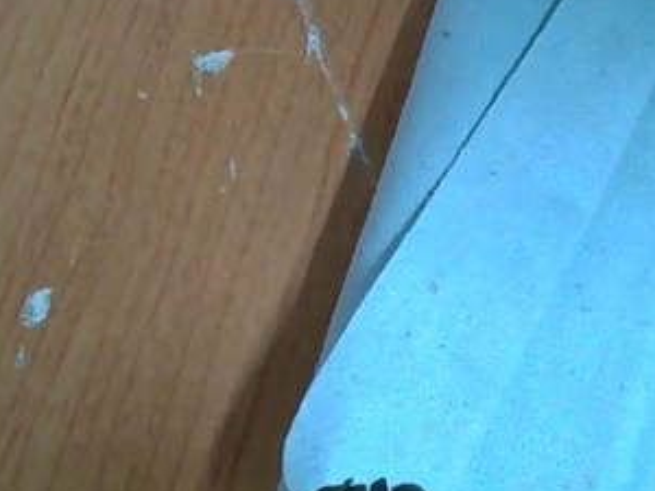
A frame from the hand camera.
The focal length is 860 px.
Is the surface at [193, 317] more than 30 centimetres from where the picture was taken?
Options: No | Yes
No
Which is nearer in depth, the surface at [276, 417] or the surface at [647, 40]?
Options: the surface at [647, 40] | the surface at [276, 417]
the surface at [276, 417]
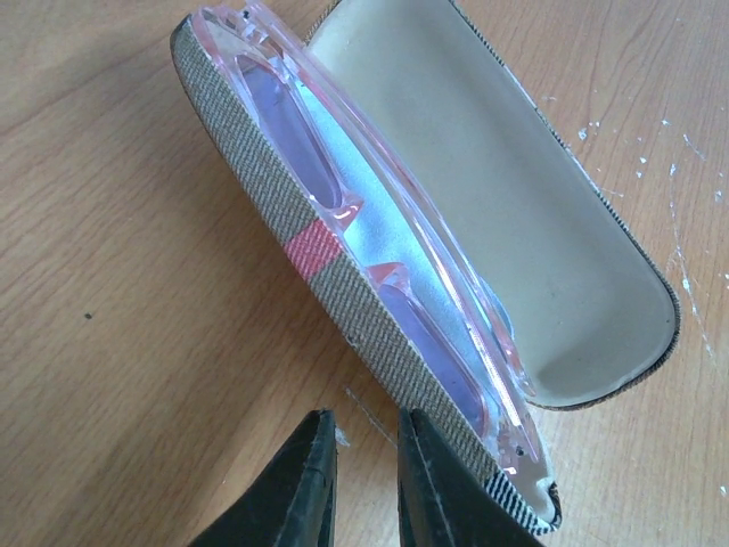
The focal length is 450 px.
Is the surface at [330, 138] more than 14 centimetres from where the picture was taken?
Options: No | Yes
No
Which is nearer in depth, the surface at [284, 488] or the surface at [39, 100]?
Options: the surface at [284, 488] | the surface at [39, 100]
the surface at [284, 488]
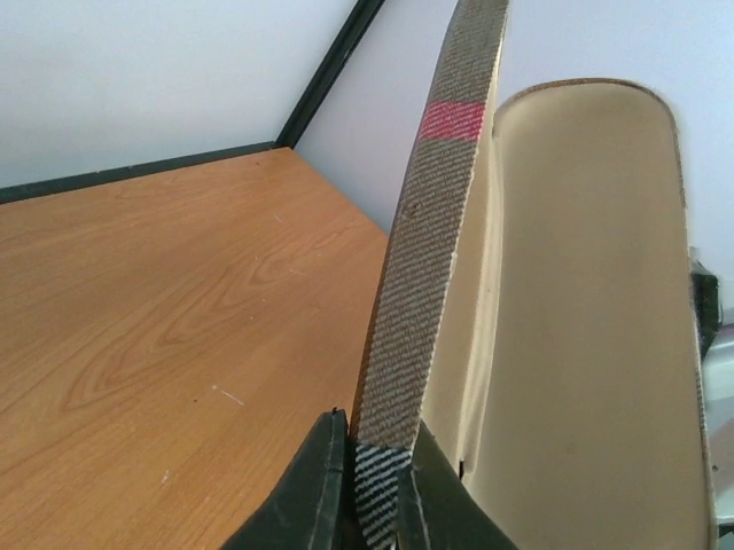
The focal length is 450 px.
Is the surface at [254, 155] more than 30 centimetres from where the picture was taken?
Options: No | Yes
Yes
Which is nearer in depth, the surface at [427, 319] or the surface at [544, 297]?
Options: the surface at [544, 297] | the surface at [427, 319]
the surface at [427, 319]
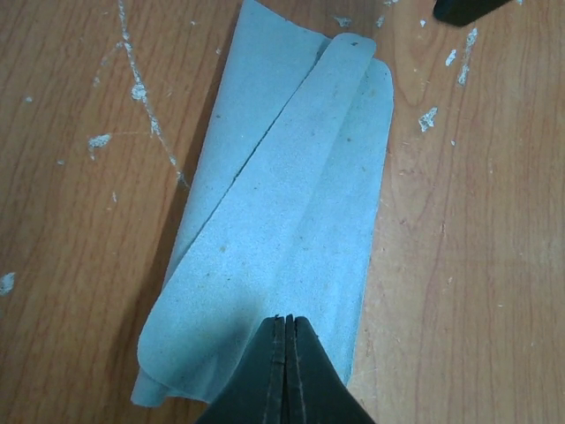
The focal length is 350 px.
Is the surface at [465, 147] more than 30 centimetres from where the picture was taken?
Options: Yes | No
No
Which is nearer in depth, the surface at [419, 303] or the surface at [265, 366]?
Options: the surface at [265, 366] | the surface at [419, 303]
the surface at [265, 366]
